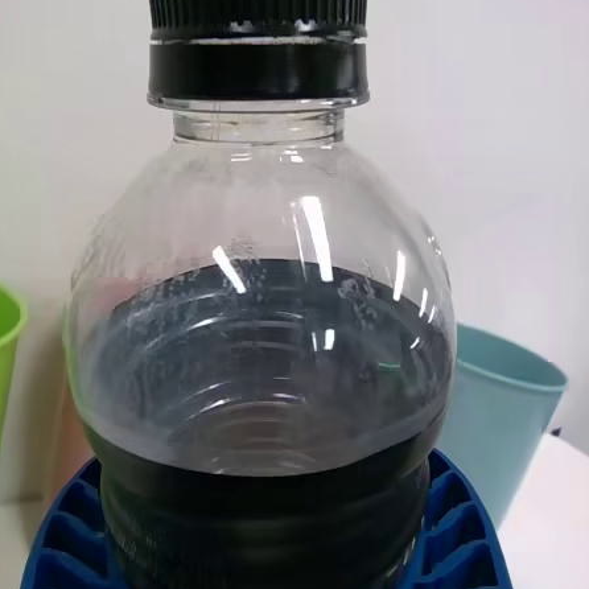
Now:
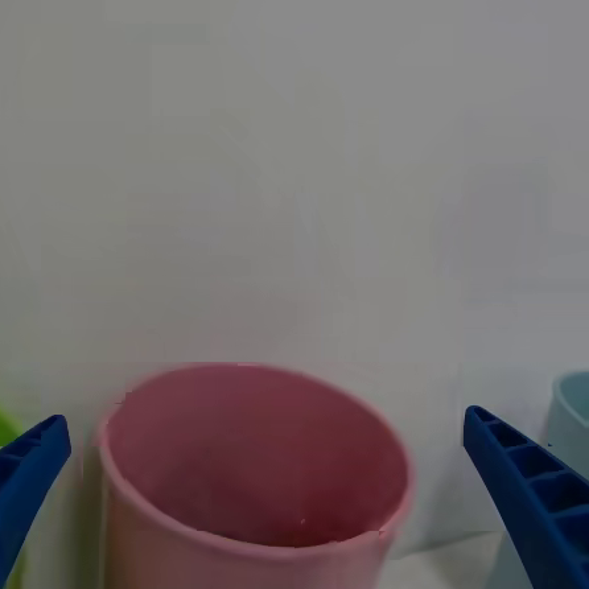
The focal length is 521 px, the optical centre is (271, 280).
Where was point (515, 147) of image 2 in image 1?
[388, 141]
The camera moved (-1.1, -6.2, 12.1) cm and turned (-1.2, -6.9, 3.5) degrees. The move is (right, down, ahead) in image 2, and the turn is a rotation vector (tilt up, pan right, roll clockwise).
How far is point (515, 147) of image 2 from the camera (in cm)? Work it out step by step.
Same point in image 1: (388, 141)
Lens distortion: small
Without the rotation = (388, 141) rotated by (1.2, 6.9, -3.5) degrees = (447, 115)
Parallax in x = 447 − 515 = -68 px
Pixels from centre = 447 − 271 = 176 px
Depth = (focal length × move right − pixels from centre × move ahead) ÷ parallax = (521 × (-1.1) − 176 × 12.1) ÷ (-68) = (-573.1 − 2129.6) ÷ (-68) = -2702.7 ÷ (-68) = 39.7 cm
